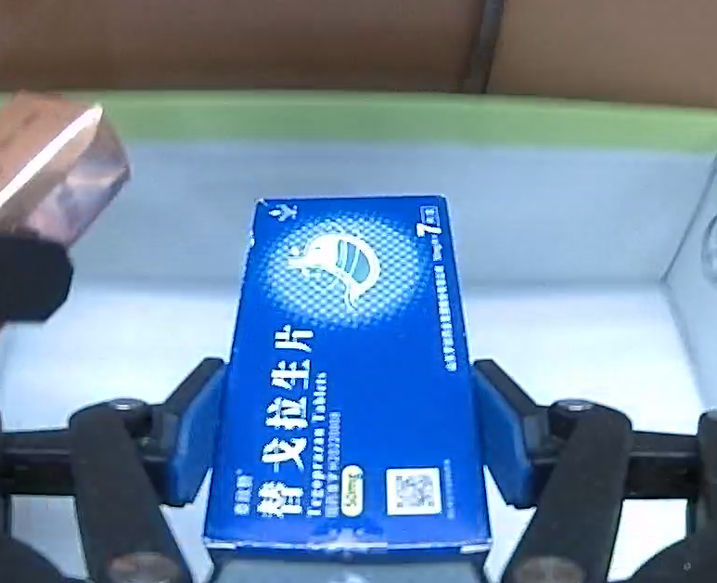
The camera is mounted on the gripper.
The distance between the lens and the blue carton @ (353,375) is 4.7 in.
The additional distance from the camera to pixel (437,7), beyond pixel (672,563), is 4.8 in.
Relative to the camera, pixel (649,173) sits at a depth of 7.8 in.
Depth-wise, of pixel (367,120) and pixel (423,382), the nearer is pixel (423,382).
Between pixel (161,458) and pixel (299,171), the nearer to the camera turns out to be pixel (161,458).
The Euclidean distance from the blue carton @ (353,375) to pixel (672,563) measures 2.8 in.
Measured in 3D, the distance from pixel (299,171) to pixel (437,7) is 2.4 in.
